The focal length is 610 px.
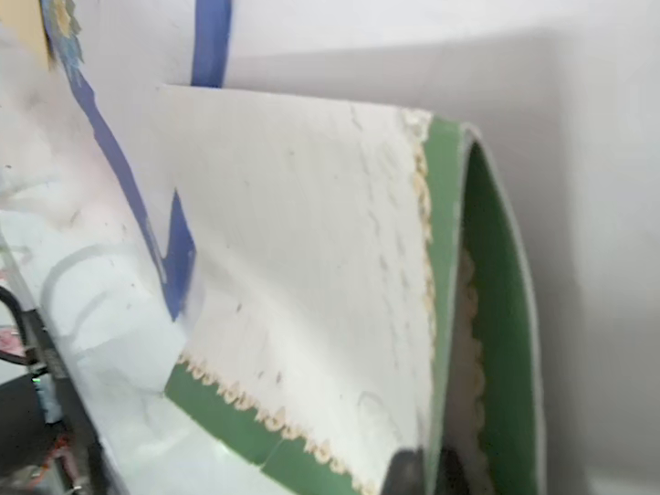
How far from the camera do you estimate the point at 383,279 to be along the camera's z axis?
103mm

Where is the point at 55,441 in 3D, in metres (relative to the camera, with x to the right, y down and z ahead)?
(-0.201, 0.130, 0.529)

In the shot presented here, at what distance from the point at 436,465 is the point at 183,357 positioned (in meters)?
0.114

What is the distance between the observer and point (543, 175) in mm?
73

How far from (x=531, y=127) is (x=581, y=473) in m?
0.045

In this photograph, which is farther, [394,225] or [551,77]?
[394,225]

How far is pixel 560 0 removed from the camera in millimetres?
61

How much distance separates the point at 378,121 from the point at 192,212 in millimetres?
101

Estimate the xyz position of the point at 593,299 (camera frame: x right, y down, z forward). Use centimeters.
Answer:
(3.3, 0.6, 7.3)

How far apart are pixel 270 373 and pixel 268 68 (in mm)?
73

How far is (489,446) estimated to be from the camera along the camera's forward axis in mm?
93

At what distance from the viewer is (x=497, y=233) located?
0.257ft

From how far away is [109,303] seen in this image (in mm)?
328

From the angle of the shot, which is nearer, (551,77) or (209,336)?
(551,77)

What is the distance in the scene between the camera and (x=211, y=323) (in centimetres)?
18.1

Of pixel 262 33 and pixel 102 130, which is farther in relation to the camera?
pixel 102 130

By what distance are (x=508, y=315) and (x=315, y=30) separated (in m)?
0.055

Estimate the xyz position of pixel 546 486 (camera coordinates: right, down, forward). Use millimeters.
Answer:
(31, 31, 88)

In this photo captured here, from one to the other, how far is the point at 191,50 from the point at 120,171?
10.5 cm

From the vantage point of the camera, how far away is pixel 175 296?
22.1cm

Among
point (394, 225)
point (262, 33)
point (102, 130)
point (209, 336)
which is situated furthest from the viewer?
point (102, 130)

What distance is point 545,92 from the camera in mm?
67

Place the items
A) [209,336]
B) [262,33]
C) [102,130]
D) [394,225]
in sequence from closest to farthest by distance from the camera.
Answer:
[394,225] < [262,33] < [209,336] < [102,130]
